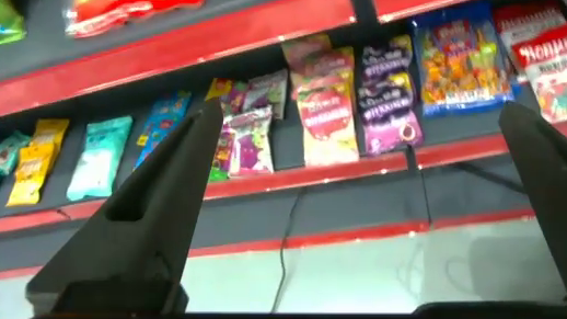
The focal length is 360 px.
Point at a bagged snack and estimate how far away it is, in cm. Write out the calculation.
Pixel: (107, 133)
Edges: (88, 195), (110, 119)
Apparent size = sqrt((110 - 88)^2 + (195 - 119)^2) = 79 px
Actual size: about 18.7 cm
Distance = focal length * actual size / apparent size = 360 * 18.7 / 79 = 85.2 cm
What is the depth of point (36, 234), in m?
1.299
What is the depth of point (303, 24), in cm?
36.1
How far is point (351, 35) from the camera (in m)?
0.800
